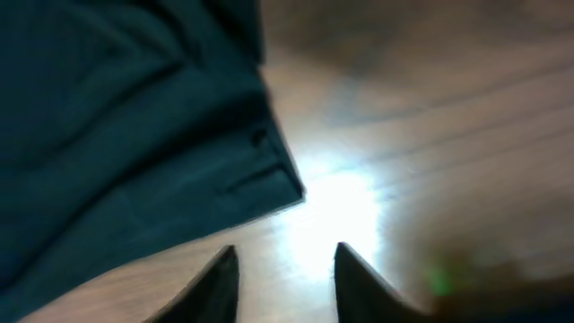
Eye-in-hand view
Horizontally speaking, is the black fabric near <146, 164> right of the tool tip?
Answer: No.
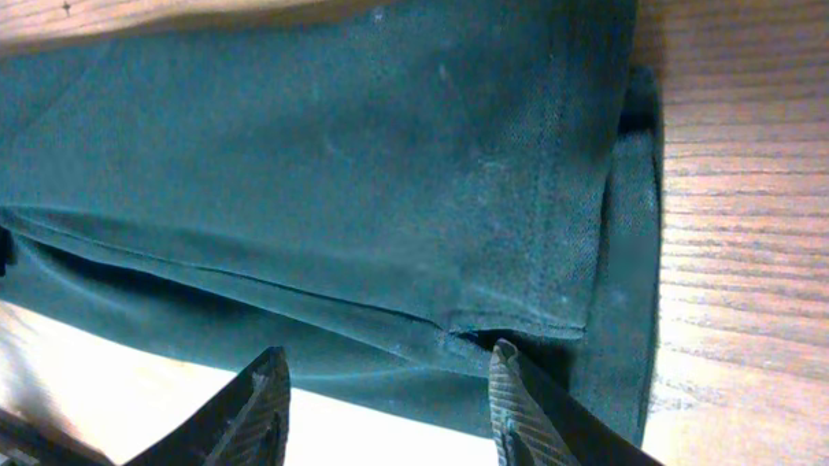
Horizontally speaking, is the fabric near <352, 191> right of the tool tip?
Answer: No.
